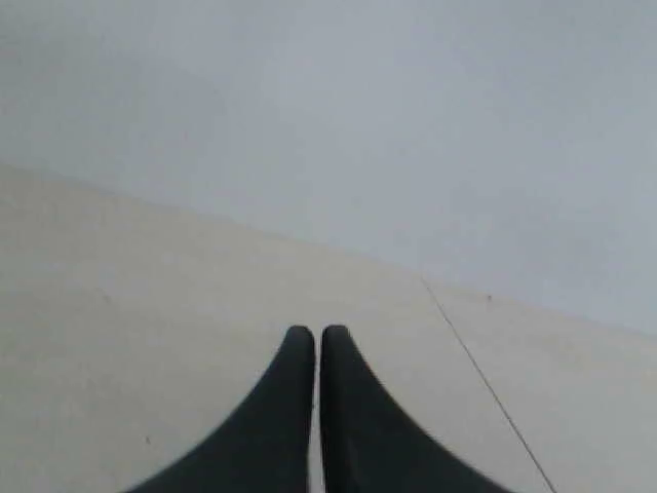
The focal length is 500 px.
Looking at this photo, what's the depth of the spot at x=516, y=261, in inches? In this image, the depth of the spot at x=516, y=261 is roughly 30.3 inches.
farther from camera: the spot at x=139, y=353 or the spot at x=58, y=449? Between the spot at x=139, y=353 and the spot at x=58, y=449, the one lying at greater depth is the spot at x=139, y=353.
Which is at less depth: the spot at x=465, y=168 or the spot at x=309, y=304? Between the spot at x=465, y=168 and the spot at x=309, y=304, the one more in the foreground is the spot at x=309, y=304.
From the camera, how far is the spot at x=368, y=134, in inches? From the look of it, the spot at x=368, y=134 is 26.0 inches from the camera.
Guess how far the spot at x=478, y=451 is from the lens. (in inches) The depth of the spot at x=478, y=451 is 17.7 inches.
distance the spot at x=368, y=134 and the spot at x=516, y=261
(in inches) Between the spot at x=368, y=134 and the spot at x=516, y=261, the distance is 12.3 inches.
